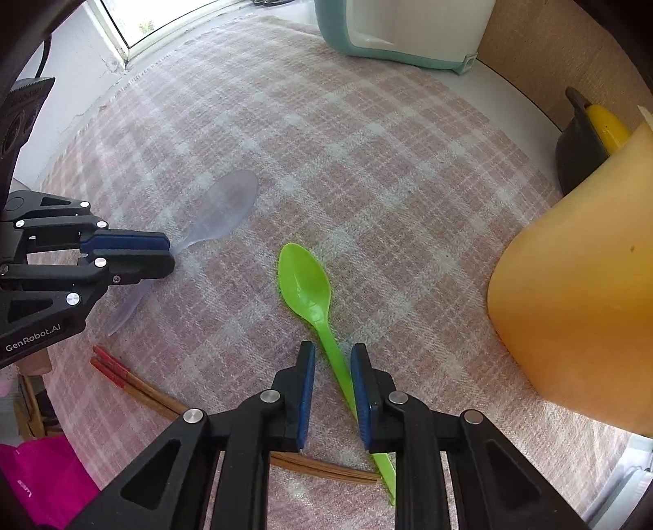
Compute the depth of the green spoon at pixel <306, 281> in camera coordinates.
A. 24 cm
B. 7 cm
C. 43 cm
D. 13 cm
D.

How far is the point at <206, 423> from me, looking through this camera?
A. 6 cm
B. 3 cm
A.

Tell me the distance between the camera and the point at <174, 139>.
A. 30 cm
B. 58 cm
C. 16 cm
C.

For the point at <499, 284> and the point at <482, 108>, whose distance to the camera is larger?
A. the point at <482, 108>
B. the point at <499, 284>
A.

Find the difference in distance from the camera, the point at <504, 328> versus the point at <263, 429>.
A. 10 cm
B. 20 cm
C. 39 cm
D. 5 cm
D.

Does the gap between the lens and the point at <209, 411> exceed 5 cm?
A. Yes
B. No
A.

